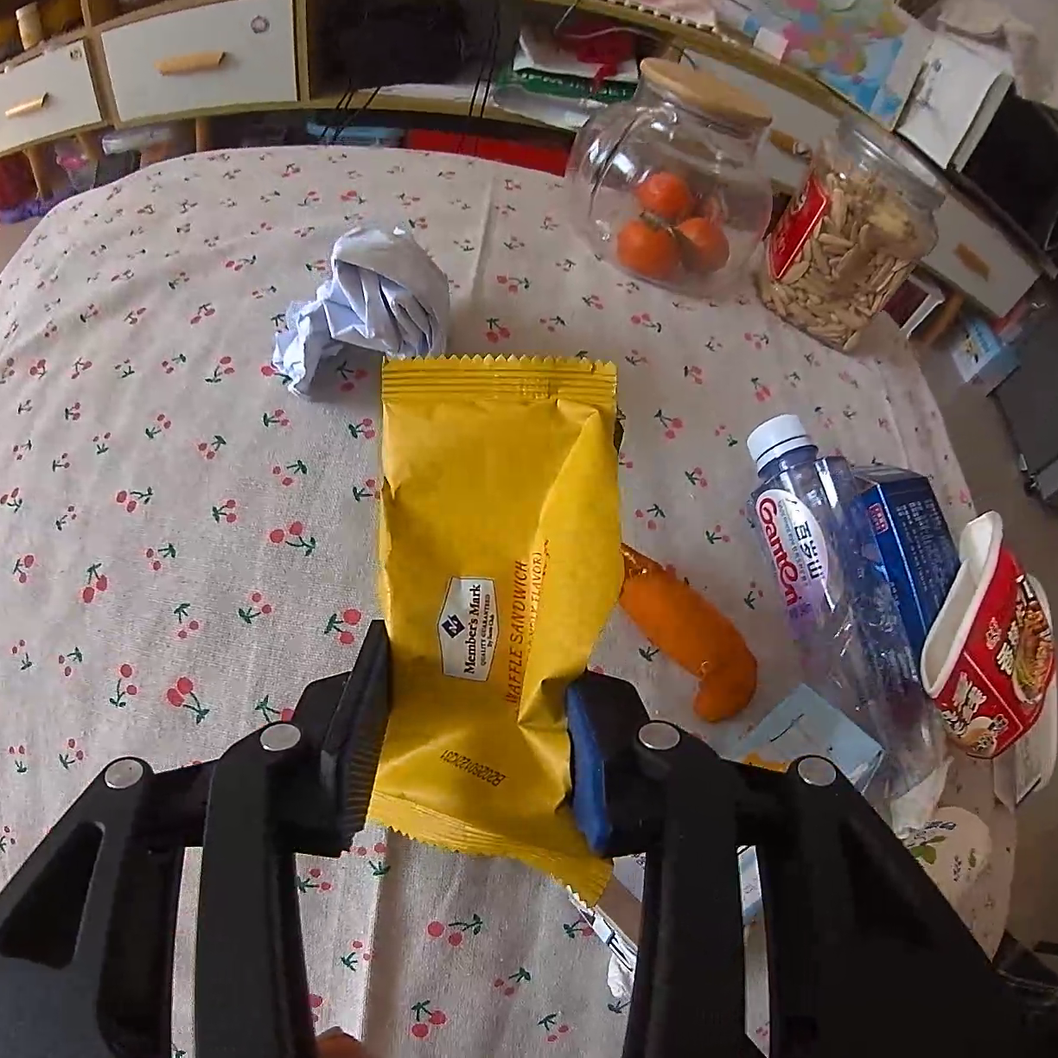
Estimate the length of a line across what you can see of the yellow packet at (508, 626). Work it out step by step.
Physical size ≈ 4.4 cm
Edges: (386, 624), (600, 629)
Size in pixels = √((600 − 386)² + (629 − 624)²) = 214 px
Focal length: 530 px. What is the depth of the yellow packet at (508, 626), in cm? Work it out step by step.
Depth = focal length × physical size ÷ size in pixels = 530 × 4.4 ÷ 214 = 10.9 cm
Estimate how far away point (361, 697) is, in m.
0.09
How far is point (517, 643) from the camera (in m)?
0.11
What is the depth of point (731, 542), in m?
0.23
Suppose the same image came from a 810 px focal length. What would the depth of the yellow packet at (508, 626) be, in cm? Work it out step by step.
Depth = focal length × physical size ÷ size in pixels = 810 × 4.4 ÷ 214 = 16.7 cm
